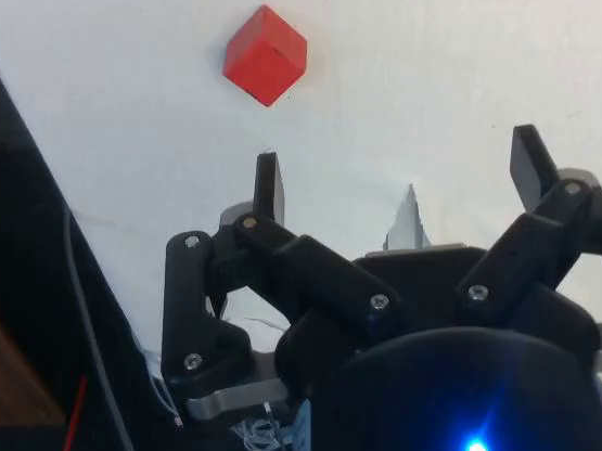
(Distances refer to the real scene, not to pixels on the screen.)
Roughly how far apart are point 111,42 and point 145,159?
0.133 m

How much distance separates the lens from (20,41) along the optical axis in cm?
58.8

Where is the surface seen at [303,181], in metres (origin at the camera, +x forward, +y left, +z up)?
(0.698, -0.002, 0.046)

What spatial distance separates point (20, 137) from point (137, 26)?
1.203 meters

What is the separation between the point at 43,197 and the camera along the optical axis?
1.667 meters

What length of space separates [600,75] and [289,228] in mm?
350

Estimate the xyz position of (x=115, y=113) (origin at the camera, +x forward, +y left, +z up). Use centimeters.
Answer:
(64.0, 17.7, 10.7)

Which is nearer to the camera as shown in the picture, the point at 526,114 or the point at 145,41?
the point at 145,41

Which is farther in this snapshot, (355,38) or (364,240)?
(364,240)

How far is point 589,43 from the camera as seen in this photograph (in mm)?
575

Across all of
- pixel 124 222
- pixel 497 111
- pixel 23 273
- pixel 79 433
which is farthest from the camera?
pixel 23 273

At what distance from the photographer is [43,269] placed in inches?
67.19

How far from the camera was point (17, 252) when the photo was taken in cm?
168.9

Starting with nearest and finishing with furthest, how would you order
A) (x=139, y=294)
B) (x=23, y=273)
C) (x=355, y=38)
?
(x=355, y=38), (x=139, y=294), (x=23, y=273)

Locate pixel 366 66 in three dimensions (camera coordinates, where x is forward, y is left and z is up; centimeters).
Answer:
(59.6, -5.8, 14.2)

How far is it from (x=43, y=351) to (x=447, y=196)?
52.04 inches

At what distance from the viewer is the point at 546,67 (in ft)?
1.945

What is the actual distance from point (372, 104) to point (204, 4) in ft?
0.578

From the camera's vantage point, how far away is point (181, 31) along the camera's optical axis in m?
0.577

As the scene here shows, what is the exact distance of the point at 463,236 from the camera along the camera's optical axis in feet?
2.471

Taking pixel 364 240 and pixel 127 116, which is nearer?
pixel 127 116

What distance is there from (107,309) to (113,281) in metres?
0.788

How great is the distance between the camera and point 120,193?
71.7 cm
